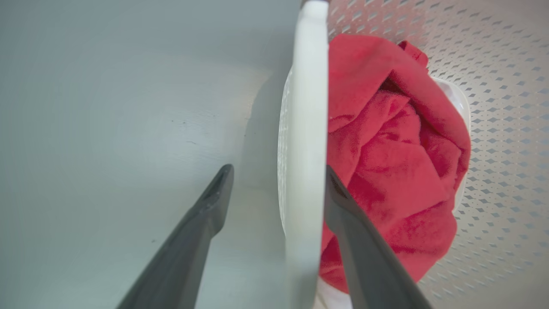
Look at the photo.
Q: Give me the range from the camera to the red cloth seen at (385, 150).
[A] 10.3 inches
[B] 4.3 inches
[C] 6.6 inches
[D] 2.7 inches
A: B
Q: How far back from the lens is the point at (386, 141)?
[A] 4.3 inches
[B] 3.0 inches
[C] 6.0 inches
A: A
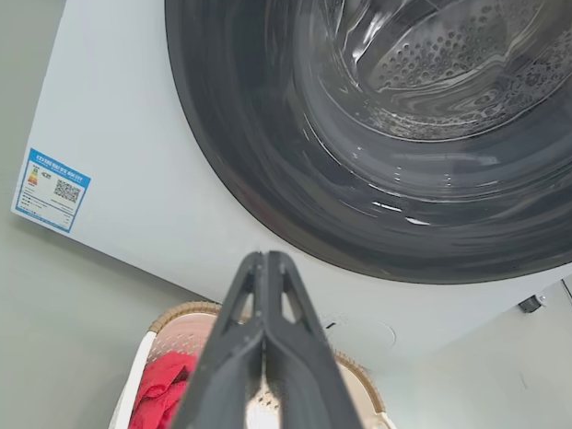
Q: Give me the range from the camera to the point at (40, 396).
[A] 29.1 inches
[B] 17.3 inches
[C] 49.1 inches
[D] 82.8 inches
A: B
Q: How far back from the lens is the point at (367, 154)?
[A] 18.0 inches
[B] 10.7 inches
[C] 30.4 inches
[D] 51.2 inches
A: A
